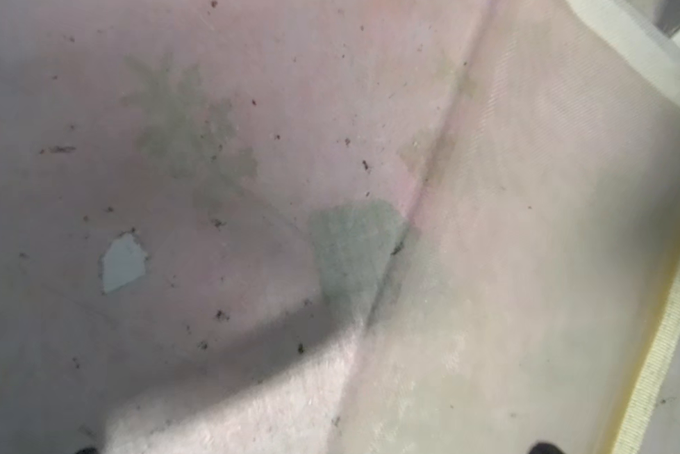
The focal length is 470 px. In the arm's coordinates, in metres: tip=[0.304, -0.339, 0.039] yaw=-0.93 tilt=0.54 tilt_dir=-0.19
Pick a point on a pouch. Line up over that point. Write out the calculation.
Pouch: pixel (528, 247)
Going straight down, the gripper lands at: (273, 386)
Offset right in the image ≈ 0.085 m
Offset up in the image ≈ 0.027 m
Image right, in the arm's axes = (cos(yaw), sin(yaw)) = (cos(-0.93), sin(-0.93)) = (0.598, -0.802)
Image up, in the arm's axes = (-sin(yaw), cos(yaw)) = (0.802, 0.598)
Move = offset right · image right + offset up · image up = 0.085 · (0.598, -0.802) + 0.027 · (0.802, 0.598) = (0.072, -0.052) m
New position = tip + move = (0.304, -0.339) + (0.072, -0.052) = (0.376, -0.391) m
Distance to move = √(0.072² + (-0.052)²) = 0.089 m
Lined up before moving (within 0.02 m)? 0.089 ≥ 0.02, so no
